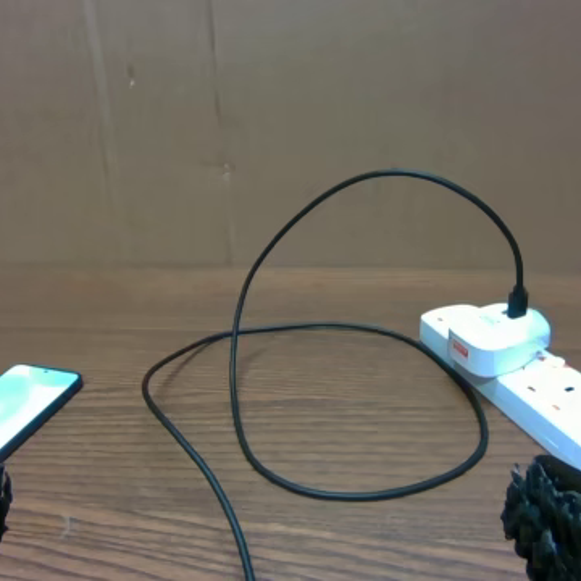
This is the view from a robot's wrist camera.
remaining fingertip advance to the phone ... 257 mm
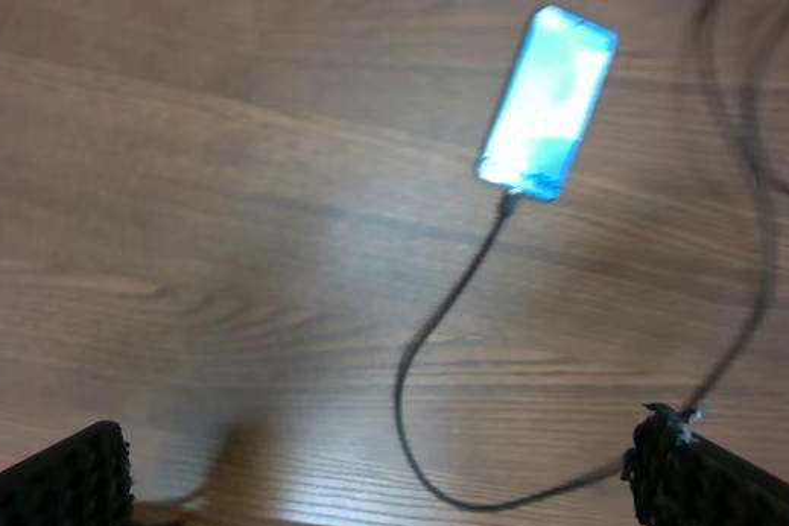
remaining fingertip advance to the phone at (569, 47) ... 396 mm
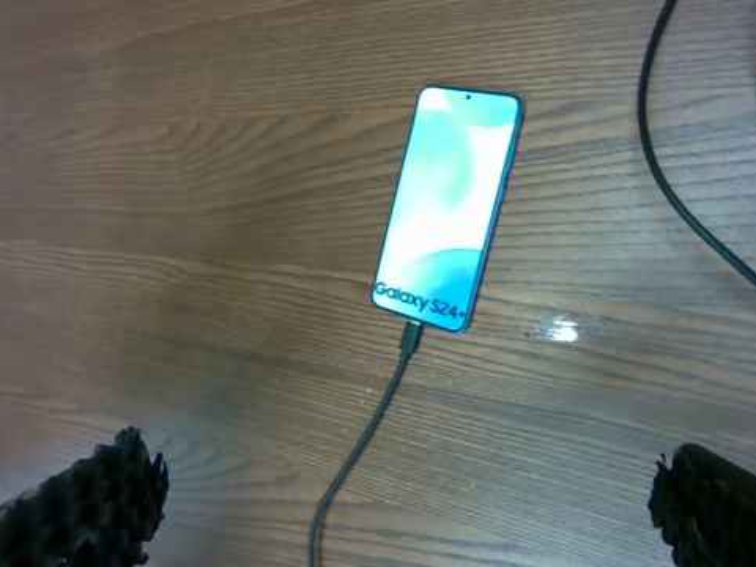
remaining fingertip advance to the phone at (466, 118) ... 277 mm
